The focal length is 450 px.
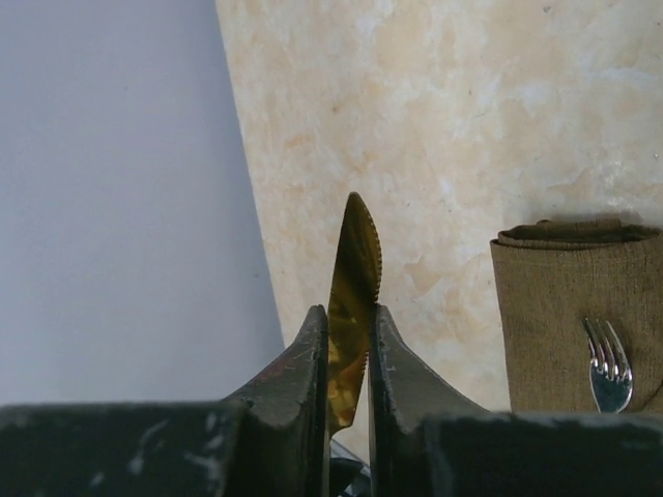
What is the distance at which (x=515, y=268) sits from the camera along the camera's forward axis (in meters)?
0.235

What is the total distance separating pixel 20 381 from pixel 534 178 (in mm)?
606

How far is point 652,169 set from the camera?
0.638ft

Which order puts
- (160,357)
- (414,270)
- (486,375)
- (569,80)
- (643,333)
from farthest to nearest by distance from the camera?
(160,357) → (414,270) → (486,375) → (569,80) → (643,333)

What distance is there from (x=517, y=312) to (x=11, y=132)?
57.9 centimetres

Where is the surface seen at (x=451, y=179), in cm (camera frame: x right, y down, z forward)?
(8.3, -4.8, 30.5)

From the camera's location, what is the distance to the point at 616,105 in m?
0.202

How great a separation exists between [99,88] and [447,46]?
47.1 cm

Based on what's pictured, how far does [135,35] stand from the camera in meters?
0.591

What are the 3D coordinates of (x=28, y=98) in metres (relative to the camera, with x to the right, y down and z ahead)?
(-0.350, -0.174, 0.543)

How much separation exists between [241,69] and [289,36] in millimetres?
134

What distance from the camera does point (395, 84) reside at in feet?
1.088

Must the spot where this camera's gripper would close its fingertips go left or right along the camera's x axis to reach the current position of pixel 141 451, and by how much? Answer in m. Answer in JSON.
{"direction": "left", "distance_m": 0.021}

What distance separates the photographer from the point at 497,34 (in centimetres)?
24.9

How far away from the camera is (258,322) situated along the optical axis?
27.28 inches

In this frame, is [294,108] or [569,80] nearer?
[569,80]

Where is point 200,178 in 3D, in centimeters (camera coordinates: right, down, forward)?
(-18.1, -9.8, 64.0)

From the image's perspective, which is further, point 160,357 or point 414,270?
point 160,357

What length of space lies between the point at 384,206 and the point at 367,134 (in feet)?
0.205

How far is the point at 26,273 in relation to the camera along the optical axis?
0.552m

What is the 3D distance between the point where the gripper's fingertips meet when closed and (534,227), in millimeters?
137

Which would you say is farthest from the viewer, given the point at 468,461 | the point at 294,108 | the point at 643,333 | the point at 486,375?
the point at 294,108

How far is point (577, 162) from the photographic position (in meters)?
0.225

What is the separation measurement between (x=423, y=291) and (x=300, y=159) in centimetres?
20.8

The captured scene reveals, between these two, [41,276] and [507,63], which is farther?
[41,276]

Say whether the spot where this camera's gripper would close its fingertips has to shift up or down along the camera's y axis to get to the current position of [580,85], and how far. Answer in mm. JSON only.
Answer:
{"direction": "up", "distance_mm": 104}

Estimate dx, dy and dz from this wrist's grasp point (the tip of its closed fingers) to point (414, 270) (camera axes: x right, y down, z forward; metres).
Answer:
(0.061, -0.003, 0.213)
